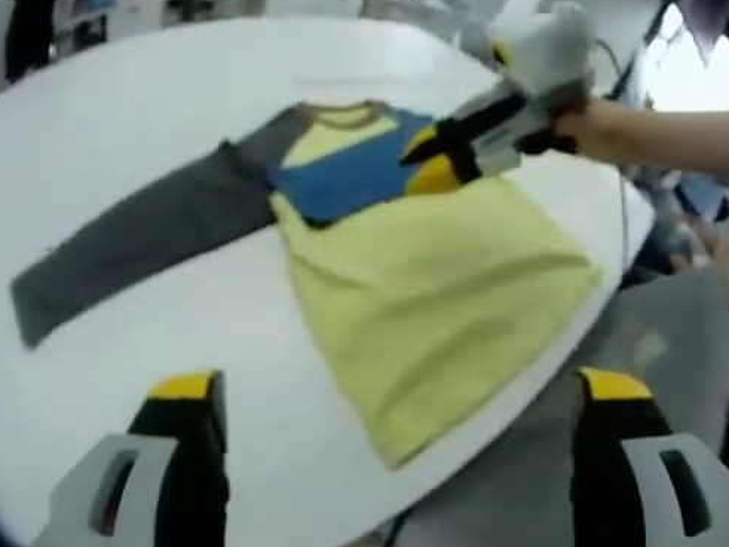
Q: How far off is the folded panel at 355,170 from whoever took this picture?
A: Approximately 35.9 centimetres.
Q: What depth would a depth sensor at the camera report for the garment at 414,266?
A: It's 29.4 centimetres away.
Q: Compute the norm of the vector from the folded panel at 355,170 to the garment at 414,266.
A: The distance is about 14.4 centimetres.
Q: Is the distance from the camera to pixel 311,146 smaller than the distance from the camera to pixel 253,72? Answer yes or no.
A: yes
Q: From pixel 588,188, how far is pixel 156,396?
A: My estimate is 69.5 centimetres.
Q: Depth reading at pixel 588,188?
A: It's about 50.0 centimetres away.
Q: which is deeper pixel 536,232 or pixel 563,344
A: Pixel 536,232 is the more distant one.
Q: How far is pixel 156,396 from where the picture was taken?
A: I'd say 7.7 centimetres.
